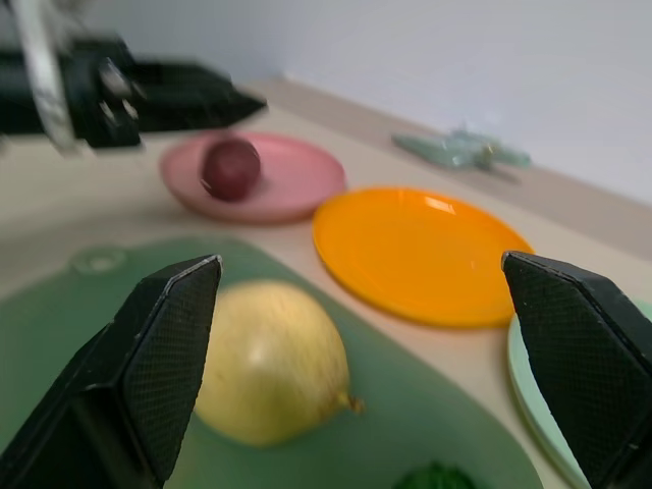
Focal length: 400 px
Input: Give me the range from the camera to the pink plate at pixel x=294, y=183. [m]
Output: 0.434 m, roughly.
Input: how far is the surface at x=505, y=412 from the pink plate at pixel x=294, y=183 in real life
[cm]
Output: 29.4 cm
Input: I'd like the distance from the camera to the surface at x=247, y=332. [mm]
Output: Estimated at 165 mm.
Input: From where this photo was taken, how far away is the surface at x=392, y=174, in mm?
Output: About 511 mm from the camera.
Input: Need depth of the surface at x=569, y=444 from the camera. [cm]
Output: Around 7.4 cm.
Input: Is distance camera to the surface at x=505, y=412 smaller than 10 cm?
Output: no
